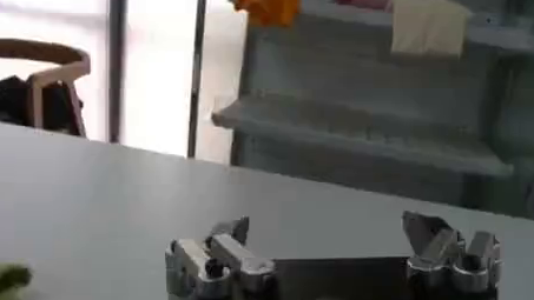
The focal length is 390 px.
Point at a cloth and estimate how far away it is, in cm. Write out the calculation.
Location: (429, 18)
Opposite edges: (393, 24), (466, 26)
Apparent size = √((466 − 393)² + (26 − 24)²) = 73 px
Physical size ≈ 19.6 cm
Distance from the camera = focal length × physical size / apparent size = 390 × 19.6 / 73 = 104.7 cm
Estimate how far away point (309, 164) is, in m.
1.56
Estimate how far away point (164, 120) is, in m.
1.87
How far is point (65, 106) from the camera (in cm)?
158.4
